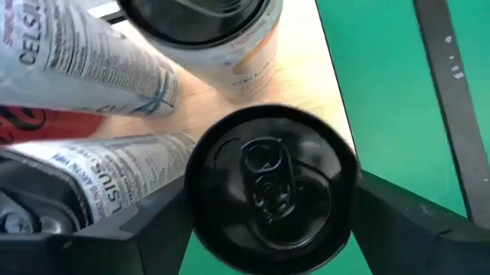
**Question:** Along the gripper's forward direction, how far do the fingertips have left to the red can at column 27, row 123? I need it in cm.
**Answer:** roughly 5.9 centimetres

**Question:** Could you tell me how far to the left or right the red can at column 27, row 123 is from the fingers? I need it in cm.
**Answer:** 15.5 centimetres to the left

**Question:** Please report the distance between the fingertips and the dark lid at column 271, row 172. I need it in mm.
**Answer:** roughly 28 millimetres

